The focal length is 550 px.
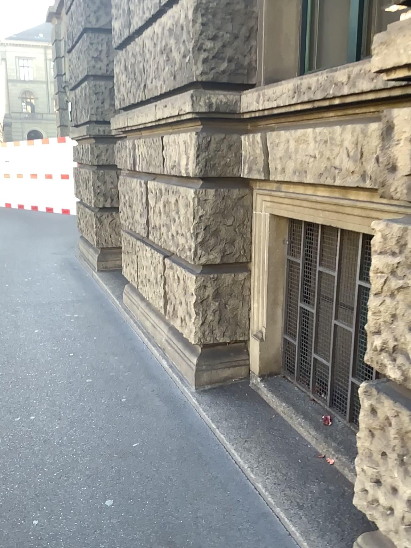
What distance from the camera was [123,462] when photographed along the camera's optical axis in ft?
8.97

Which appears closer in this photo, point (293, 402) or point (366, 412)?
point (366, 412)

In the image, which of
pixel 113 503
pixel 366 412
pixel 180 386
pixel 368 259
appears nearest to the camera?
pixel 366 412

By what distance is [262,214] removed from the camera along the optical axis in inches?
126

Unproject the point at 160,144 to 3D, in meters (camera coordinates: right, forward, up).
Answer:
(-0.31, 3.77, 0.88)

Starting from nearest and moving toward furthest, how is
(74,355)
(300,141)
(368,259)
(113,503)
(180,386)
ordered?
(368,259)
(113,503)
(300,141)
(180,386)
(74,355)

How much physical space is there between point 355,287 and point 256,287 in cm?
86

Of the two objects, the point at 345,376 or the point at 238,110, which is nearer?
the point at 345,376

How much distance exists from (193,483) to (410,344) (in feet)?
4.73

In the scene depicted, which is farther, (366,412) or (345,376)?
(345,376)

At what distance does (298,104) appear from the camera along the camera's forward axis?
8.60 feet

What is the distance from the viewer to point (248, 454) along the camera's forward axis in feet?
8.93

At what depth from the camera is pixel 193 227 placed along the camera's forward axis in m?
3.35

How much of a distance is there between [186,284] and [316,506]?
5.14ft

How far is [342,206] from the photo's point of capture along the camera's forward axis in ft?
7.74

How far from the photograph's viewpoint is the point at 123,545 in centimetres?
214

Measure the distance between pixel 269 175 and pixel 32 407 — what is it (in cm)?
199

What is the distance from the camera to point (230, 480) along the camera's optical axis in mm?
2544

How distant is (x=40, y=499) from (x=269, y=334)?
164 cm

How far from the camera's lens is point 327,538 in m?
2.10

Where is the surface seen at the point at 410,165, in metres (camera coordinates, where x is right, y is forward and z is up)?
(0.54, 1.46, 0.29)

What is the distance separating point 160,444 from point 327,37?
241 centimetres

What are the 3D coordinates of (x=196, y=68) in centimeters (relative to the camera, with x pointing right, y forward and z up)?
(-5, 317, 117)
